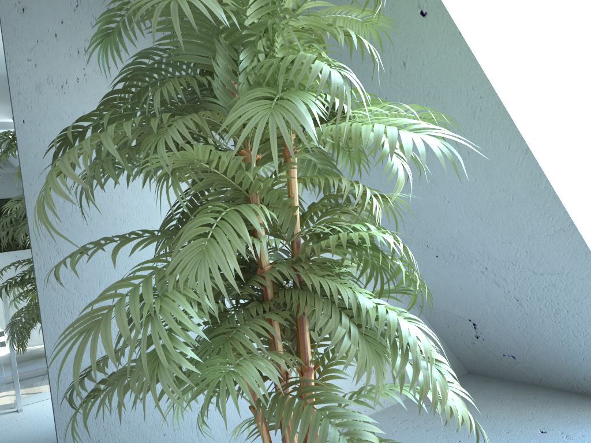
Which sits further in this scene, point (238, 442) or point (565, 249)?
point (238, 442)

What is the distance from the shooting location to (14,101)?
187 centimetres

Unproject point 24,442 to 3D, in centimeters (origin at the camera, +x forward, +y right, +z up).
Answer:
(181, -96, -78)

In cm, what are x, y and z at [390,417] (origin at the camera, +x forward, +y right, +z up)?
(258, 48, -99)

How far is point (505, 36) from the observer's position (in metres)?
1.67

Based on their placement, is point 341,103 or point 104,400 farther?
point 104,400

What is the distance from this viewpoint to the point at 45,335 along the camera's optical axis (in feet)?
6.10

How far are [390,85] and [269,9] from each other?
88cm

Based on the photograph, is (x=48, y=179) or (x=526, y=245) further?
(x=526, y=245)

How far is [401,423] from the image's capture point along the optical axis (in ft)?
8.15

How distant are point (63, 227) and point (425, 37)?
1455 mm

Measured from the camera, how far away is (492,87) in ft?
5.28

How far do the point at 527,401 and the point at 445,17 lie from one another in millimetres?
1927

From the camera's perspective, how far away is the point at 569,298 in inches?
82.1

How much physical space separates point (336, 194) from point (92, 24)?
140 cm

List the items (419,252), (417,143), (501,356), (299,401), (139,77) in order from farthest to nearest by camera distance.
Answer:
(501,356)
(419,252)
(139,77)
(299,401)
(417,143)

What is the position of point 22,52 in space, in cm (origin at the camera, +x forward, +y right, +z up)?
(190, -101, 63)

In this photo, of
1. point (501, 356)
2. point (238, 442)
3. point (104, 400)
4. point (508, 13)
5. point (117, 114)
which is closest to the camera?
point (104, 400)

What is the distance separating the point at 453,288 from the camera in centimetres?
254

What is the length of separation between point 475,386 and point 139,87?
8.00 ft

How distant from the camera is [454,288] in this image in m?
2.53

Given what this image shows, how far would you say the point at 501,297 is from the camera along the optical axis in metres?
2.36

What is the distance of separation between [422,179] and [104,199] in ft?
4.21
